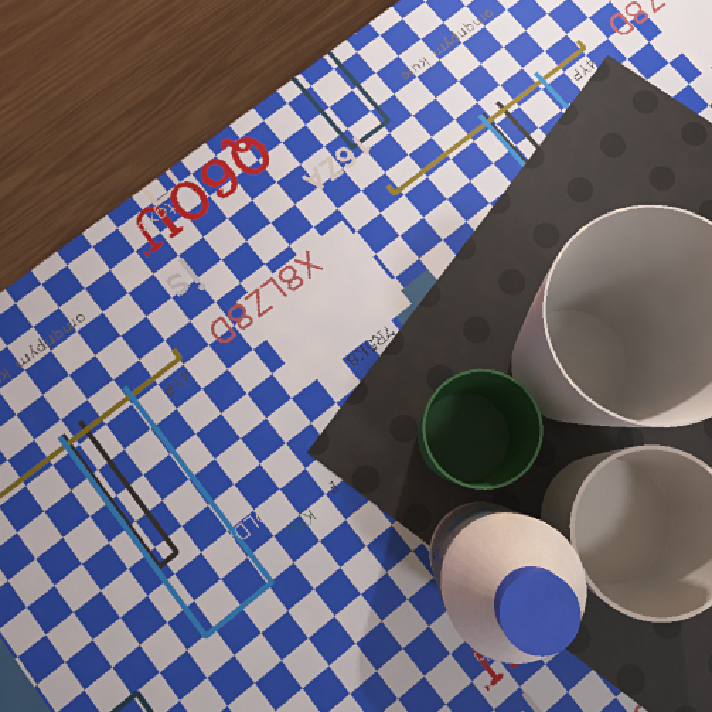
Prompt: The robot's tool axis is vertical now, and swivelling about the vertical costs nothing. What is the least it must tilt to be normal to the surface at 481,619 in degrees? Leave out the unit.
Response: 59

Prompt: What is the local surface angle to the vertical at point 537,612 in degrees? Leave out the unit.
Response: 90

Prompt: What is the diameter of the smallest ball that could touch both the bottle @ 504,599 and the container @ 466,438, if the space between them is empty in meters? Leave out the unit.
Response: 0.011

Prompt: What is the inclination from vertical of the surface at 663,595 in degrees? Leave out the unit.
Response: 2

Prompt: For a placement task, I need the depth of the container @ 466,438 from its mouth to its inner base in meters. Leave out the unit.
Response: 0.081

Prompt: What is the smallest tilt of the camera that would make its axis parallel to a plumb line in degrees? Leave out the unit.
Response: 11

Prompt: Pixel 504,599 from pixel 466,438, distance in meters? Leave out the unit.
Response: 0.168

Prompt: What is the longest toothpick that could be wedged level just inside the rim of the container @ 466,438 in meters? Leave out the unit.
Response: 0.058

